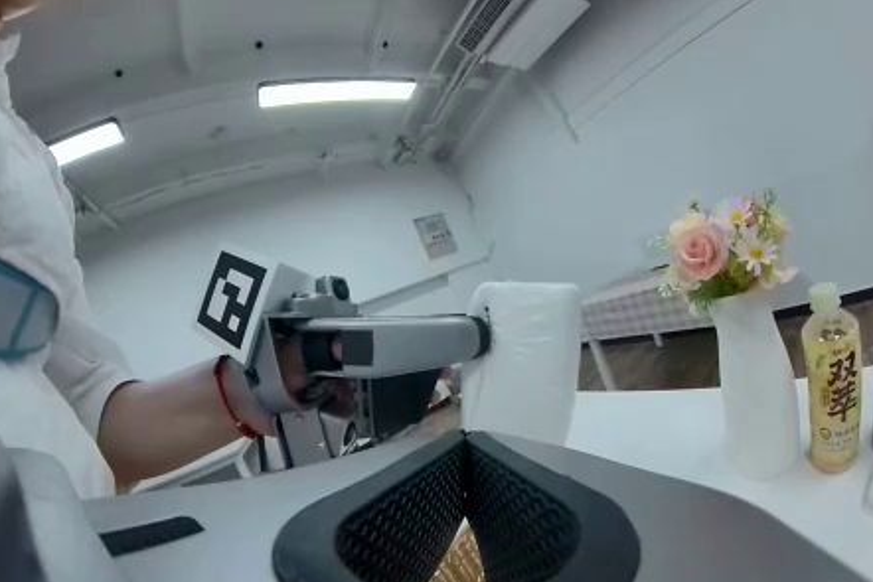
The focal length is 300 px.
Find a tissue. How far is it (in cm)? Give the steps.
Position in the image: (518, 393)
Edge pixels: (481, 357), (578, 365)
Size in the image = √((578 - 481)² + (365 - 357)²) = 97 px
Physical size ≈ 4.8 cm
Depth = focal length · physical size / size in the image = 300 · 4.8 / 97 = 14.8 cm
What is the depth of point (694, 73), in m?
1.544
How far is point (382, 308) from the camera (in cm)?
309.2
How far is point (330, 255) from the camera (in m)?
2.895
